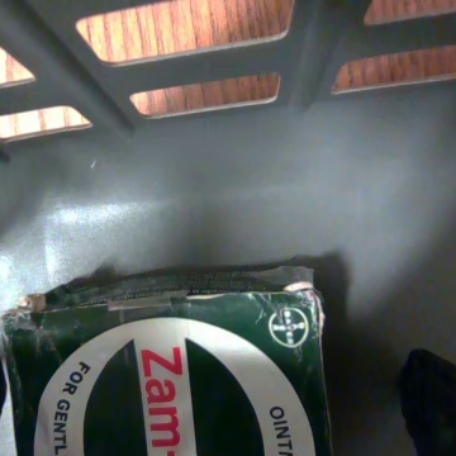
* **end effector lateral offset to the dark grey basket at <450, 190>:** Right 58 mm.
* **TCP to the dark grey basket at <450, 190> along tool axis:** 17 mm.
